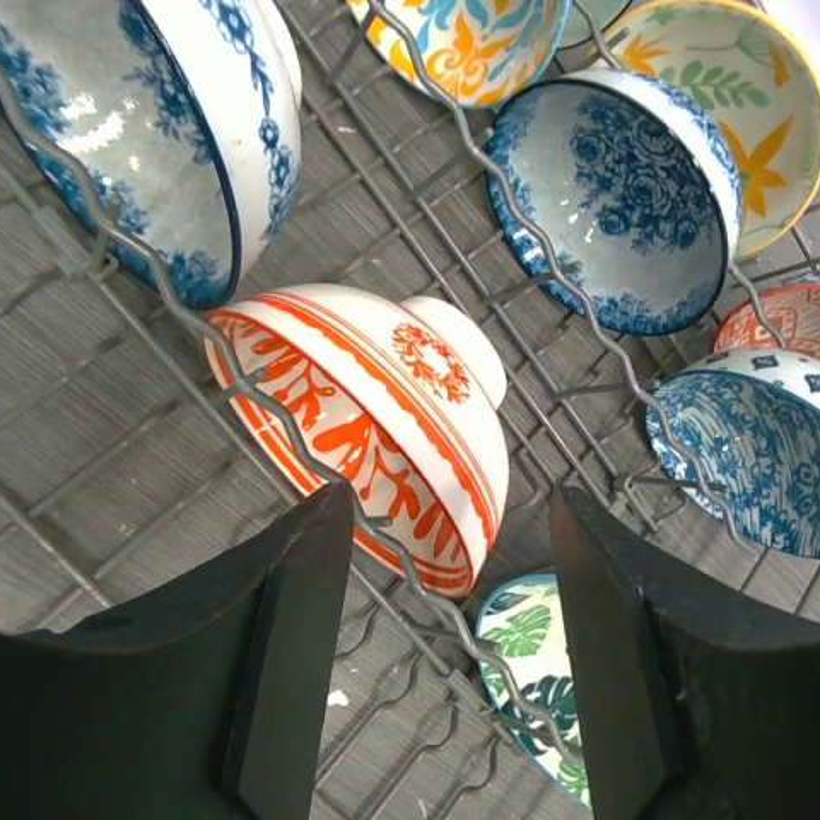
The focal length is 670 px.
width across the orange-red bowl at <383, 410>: 89 mm
